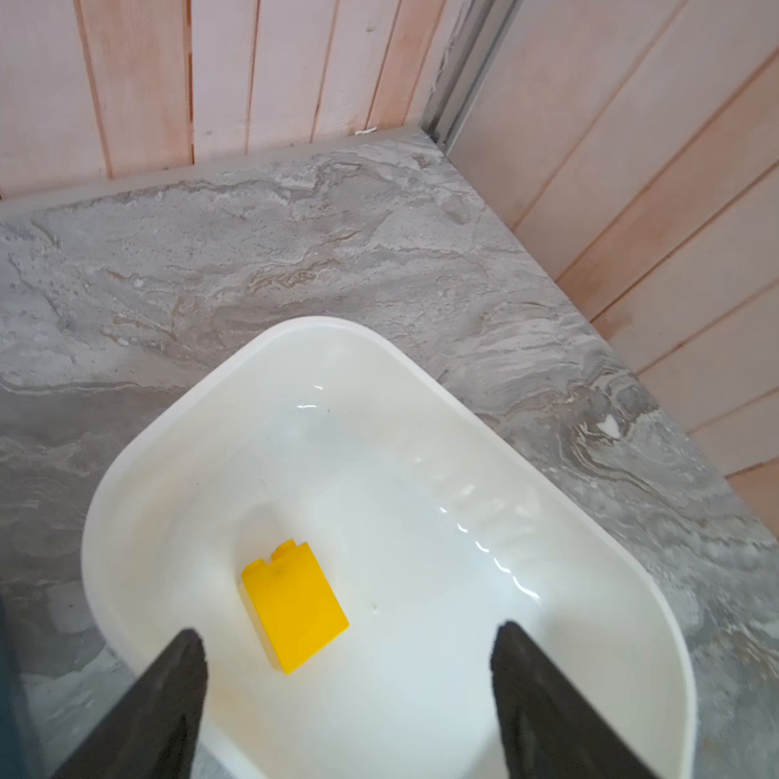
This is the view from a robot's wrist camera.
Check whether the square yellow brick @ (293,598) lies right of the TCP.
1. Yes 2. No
2.

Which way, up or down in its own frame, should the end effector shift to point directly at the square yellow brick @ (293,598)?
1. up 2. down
2.

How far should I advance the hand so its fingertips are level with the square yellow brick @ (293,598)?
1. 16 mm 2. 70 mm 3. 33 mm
2.

